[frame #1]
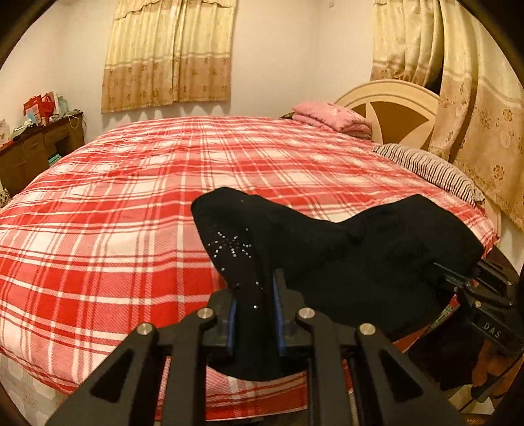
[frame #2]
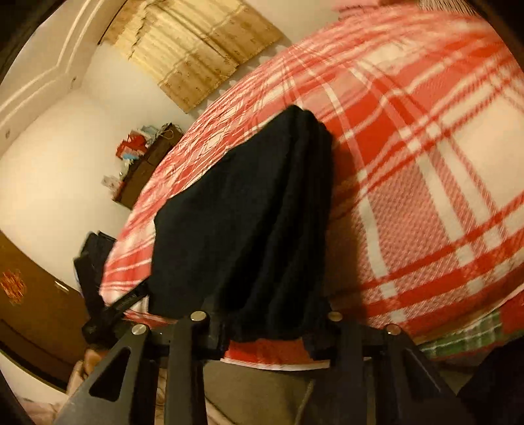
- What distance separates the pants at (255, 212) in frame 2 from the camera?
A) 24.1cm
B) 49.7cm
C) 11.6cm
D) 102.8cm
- C) 11.6cm
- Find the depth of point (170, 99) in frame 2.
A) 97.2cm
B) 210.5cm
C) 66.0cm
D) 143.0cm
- B) 210.5cm
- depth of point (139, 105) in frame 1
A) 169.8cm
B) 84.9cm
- A) 169.8cm
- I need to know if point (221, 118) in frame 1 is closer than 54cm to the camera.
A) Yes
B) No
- B) No
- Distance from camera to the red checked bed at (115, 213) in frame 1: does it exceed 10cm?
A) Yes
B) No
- A) Yes
